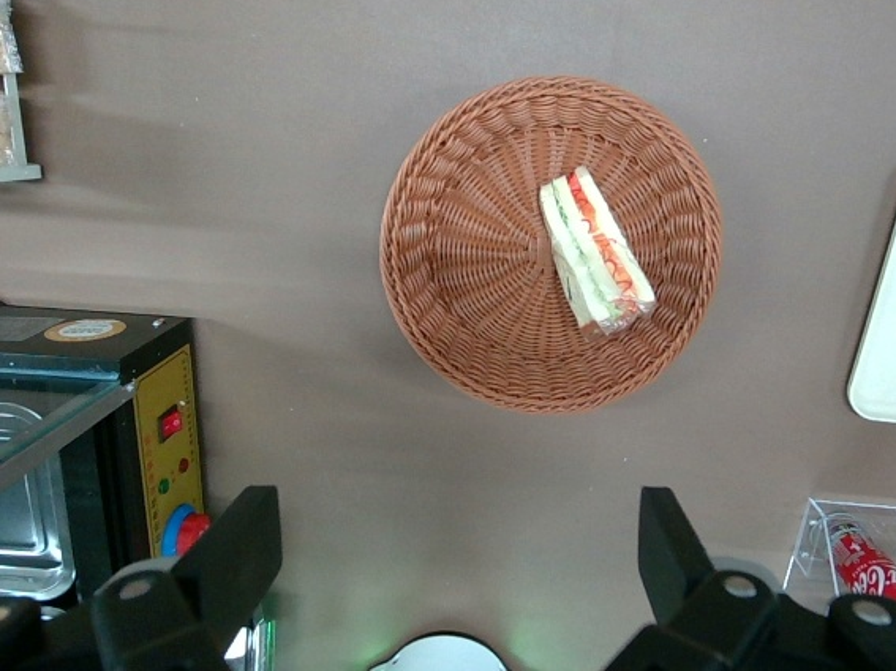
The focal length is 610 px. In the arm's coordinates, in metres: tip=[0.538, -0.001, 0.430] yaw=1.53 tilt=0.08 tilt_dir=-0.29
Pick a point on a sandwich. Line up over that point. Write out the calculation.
Sandwich: at (594, 253)
Going straight down, the gripper lands at: (502, 247)
Offset right in the picture ≈ 0.075 m
Offset up in the picture ≈ 0.007 m
Picture right, in the arm's axes = (cos(yaw), sin(yaw)) = (cos(1.53), sin(1.53)) = (0.041, 0.999)
Picture up, in the arm's axes = (-sin(yaw), cos(yaw)) = (-0.999, 0.041)
Move = offset right × picture right + offset up × picture up = 0.075 × (0.041, 0.999) + 0.007 × (-0.999, 0.041) = (-0.004, 0.075) m
New position = tip + move = (0.538, -0.001) + (-0.004, 0.075) = (0.534, 0.074) m
Distance to move = √((-0.004)² + 0.075²) = 0.075 m
Lined up before the move (within 0.02 m)? 0.075 ≥ 0.02, so no
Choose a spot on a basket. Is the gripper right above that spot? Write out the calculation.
Basket: at (459, 229)
Going straight down, the gripper lands at: (502, 247)
Offset right in the picture ≈ -0.041 m
Offset up in the picture ≈ 0.016 m
Picture right, in the arm's axes = (cos(yaw), sin(yaw)) = (cos(1.53), sin(1.53)) = (0.041, 0.999)
Picture up, in the arm's axes = (-sin(yaw), cos(yaw)) = (-0.999, 0.041)
Move = offset right × picture right + offset up × picture up = -0.041 × (0.041, 0.999) + 0.016 × (-0.999, 0.041) = (-0.018, -0.040) m
New position = tip + move = (0.538, -0.001) + (-0.018, -0.040) = (0.520, -0.041) m
Distance to move = √((-0.018)² + (-0.040)²) = 0.044 m
Lined up (within 0.02 m)? 0.044 ≥ 0.02, so no
